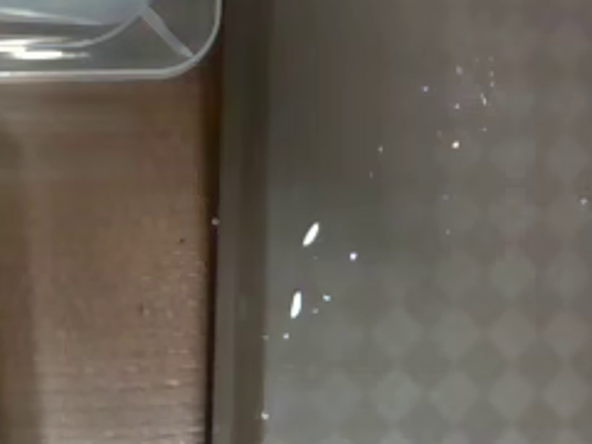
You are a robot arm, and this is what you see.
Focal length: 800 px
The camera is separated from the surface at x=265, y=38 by 23 cm.
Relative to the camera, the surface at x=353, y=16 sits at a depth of 23 cm.
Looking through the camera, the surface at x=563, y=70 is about 25 cm away.
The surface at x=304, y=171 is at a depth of 23 cm.
